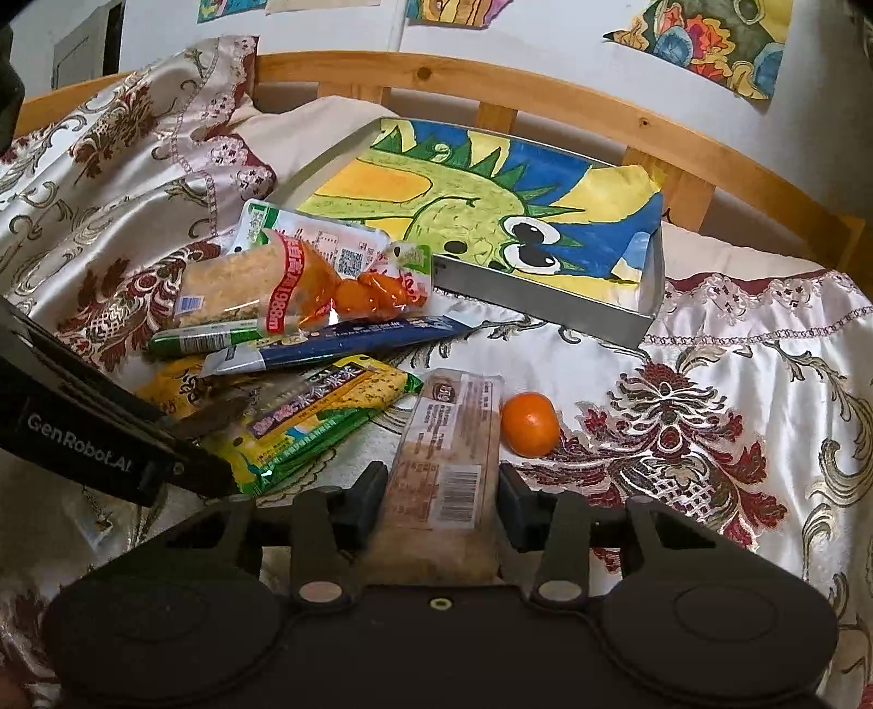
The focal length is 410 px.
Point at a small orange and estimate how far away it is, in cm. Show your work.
Pixel: (530, 425)
Endpoints: (530, 391), (530, 458)
Span in pixels = 458 - 391 = 67 px
True span ~ 3.3 cm
Depth = focal length * true span / span in pixels = 410 * 3.3 / 67 = 20.2 cm
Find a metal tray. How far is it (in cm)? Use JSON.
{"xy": [545, 310], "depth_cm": 28.0}
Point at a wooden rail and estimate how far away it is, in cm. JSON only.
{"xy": [545, 92], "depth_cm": 38.3}
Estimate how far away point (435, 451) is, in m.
0.13
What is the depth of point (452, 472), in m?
0.12
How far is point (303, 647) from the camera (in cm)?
4.3
